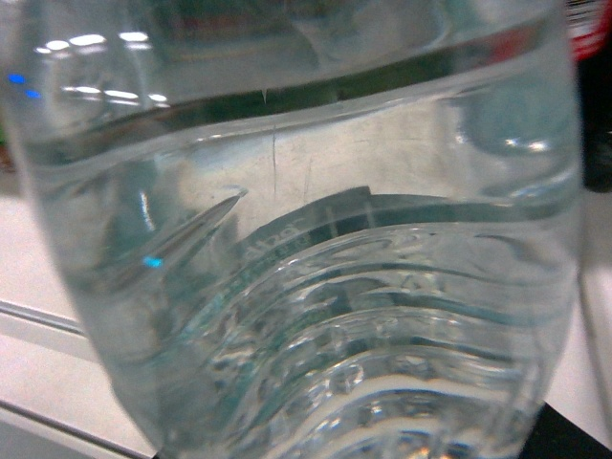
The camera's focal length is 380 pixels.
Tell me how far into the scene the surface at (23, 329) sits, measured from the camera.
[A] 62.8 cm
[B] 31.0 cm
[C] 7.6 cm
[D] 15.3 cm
B

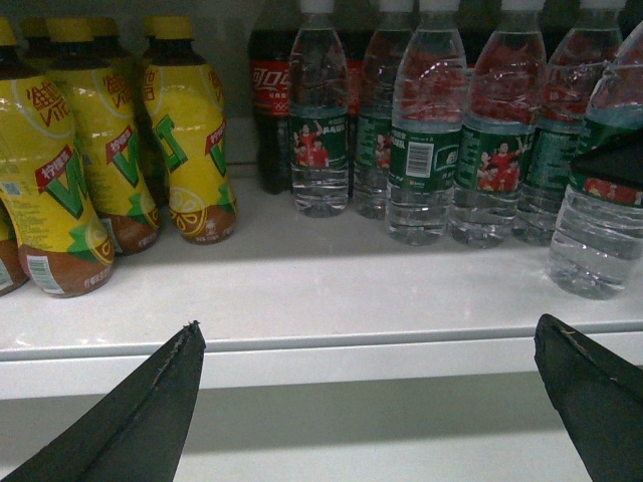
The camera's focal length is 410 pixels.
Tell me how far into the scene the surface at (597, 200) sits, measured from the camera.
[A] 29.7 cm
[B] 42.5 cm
A

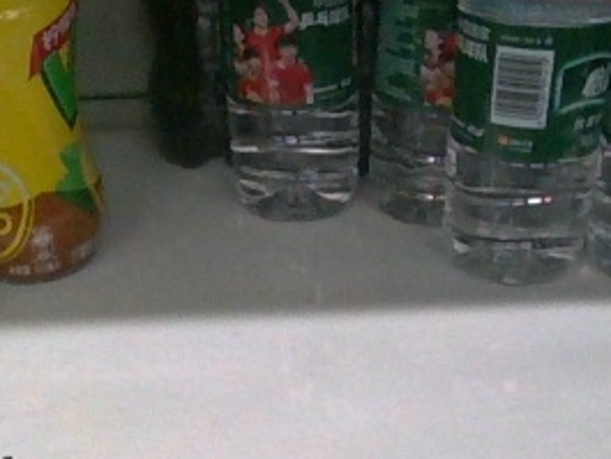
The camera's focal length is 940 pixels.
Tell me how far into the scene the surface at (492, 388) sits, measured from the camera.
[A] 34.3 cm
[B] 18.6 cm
A

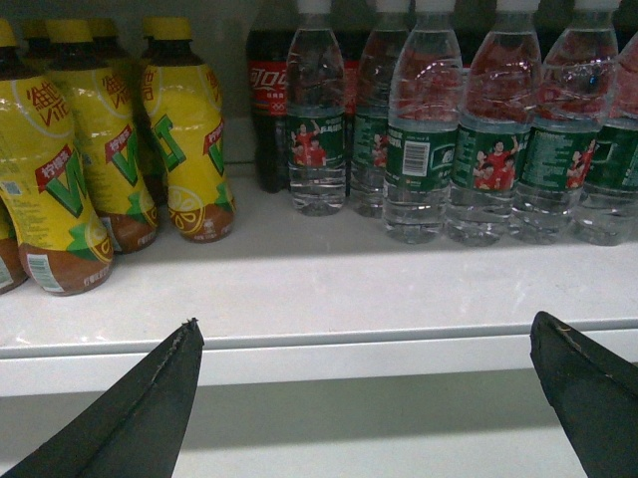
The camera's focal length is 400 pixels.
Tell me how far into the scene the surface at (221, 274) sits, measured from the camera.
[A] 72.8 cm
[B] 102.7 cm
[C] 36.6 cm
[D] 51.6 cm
C

